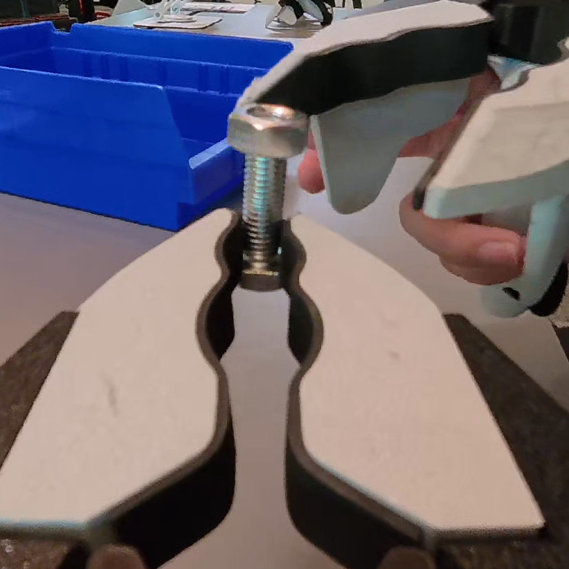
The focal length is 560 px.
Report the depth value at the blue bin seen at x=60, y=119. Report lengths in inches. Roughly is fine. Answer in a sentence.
The z-distance from the camera to the blue bin seen at x=60, y=119 is 14in.

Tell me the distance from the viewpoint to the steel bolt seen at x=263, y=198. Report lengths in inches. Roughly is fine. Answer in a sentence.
The steel bolt seen at x=263, y=198 appears at a camera distance of 5in.

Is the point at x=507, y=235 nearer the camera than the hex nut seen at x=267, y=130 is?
no

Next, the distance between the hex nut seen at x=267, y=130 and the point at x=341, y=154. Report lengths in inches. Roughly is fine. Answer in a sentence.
The direct distance between the hex nut seen at x=267, y=130 and the point at x=341, y=154 works out to 2in.

